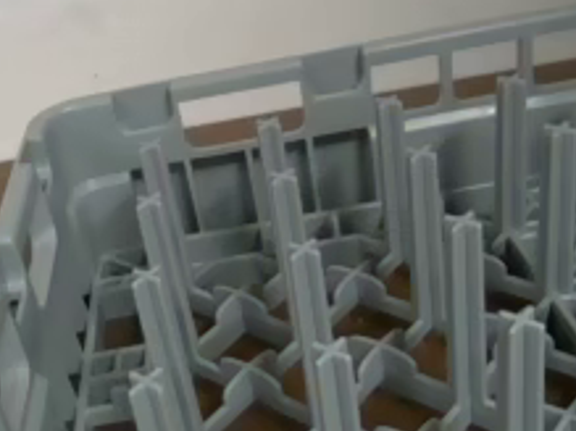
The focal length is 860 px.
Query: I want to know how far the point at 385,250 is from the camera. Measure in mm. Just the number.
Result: 425
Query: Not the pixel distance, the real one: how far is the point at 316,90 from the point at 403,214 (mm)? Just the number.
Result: 76
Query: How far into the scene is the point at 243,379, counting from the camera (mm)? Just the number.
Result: 354
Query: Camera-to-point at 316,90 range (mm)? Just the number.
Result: 431
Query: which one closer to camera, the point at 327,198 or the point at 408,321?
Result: point at 408,321
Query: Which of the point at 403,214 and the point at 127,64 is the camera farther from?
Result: point at 127,64
